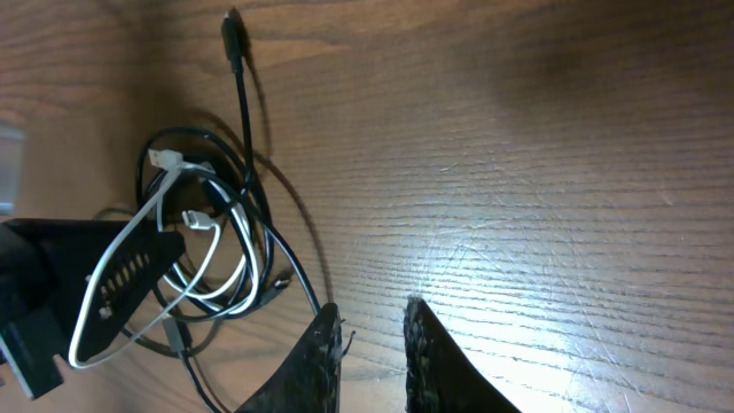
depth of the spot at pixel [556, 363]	0.173 m
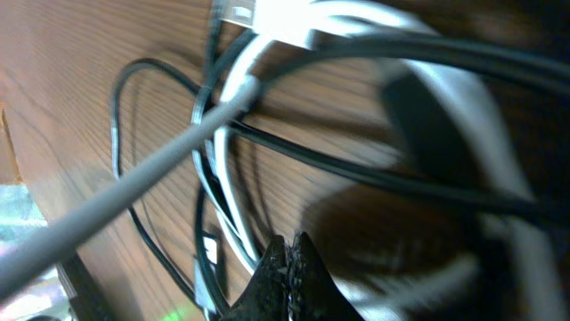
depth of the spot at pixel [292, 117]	0.094 m
